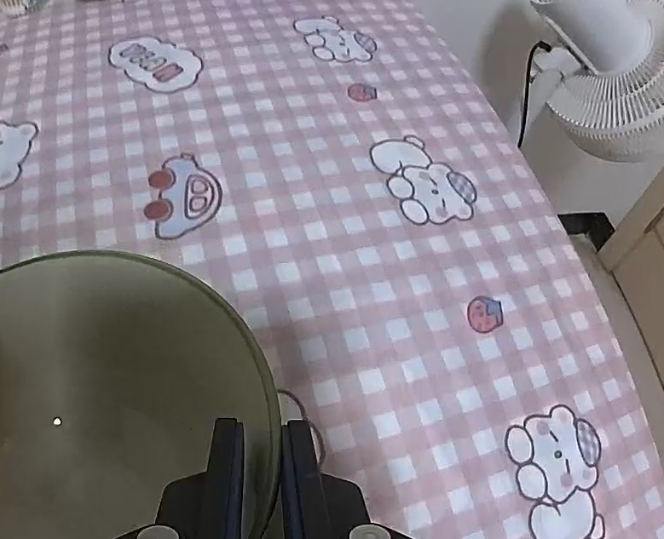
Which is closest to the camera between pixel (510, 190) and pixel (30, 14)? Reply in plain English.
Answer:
Pixel (510, 190), it seems.
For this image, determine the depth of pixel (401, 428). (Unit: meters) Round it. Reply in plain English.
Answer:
Looks like 0.25 m.
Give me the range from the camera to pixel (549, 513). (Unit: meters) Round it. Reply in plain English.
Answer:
Maybe 0.23 m.
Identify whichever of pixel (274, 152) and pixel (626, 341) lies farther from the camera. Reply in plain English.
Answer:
It would be pixel (626, 341).
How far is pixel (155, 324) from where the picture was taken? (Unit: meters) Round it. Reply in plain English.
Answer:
0.14 m from the camera.
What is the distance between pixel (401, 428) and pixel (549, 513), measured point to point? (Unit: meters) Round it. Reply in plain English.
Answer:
Roughly 0.09 m.
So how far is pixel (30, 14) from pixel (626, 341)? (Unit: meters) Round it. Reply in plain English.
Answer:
Around 1.40 m.
